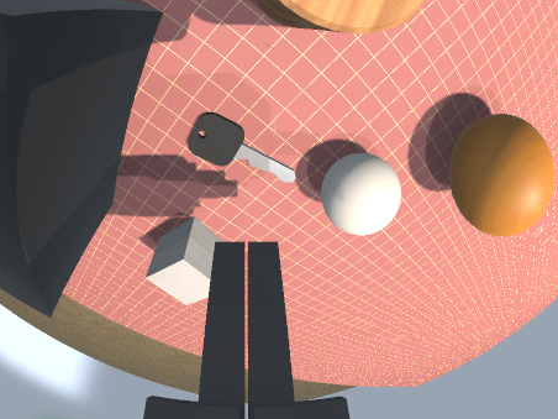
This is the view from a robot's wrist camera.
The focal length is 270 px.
Prompt: Checking alignment with the cube @ (184, 261): does the arm go left or right?
Response: left

Prompt: Which is closer to the hand's fingertips, the key @ (231, 146) or the ball @ (501, 174)?
Response: key

Prompt: Check the distance from my fingertips to the block @ (22, 122). (Unit: centimeters) Leave out the unit.
Response: 8.6

Prompt: find the forward offset of the cube @ (184, 261) from the fingertips along the gripper's pointing direction
(Unit: centimeters) Leave out the unit.
Response: 1.9

